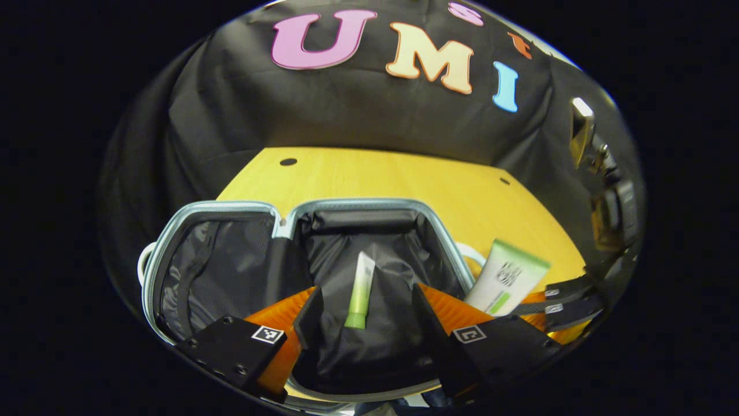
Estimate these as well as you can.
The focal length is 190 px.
What is the distance between the pale blue suitcase located at 381,203 and point 292,279, measured point to point? Use inches.
7.4 inches.
What's the depth of the pale blue suitcase located at 381,203 in this frame? Use inches.
11.7 inches.
How far back is point 332,94 relative to the green cap located at 355,320, as seen by the camera? Use inches.
10.8 inches.
